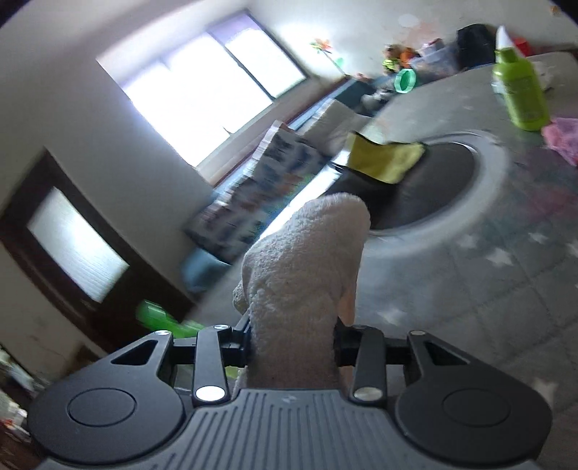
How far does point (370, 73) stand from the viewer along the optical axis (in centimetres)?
239.7

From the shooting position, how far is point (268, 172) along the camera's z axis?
1972 millimetres

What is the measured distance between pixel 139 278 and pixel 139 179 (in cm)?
83.7

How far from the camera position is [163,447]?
0.121 feet

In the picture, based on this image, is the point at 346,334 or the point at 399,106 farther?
the point at 399,106

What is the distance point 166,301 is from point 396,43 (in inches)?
126.76

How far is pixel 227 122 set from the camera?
2717 mm

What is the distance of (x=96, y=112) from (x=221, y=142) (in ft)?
4.74

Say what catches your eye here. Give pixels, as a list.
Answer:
- white towel [303, 274]

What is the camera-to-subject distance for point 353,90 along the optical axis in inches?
92.29

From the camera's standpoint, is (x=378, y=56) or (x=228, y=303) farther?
(x=378, y=56)

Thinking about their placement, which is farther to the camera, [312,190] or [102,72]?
[102,72]

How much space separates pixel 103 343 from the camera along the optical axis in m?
1.87

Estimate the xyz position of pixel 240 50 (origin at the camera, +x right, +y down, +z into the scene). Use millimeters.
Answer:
(-607, -2476, 2615)

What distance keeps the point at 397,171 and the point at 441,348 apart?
42.4 cm

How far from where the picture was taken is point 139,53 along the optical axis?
1907 mm

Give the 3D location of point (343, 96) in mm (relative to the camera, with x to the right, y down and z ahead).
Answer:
(539, -1525, 2308)

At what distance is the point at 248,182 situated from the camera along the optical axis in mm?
1932
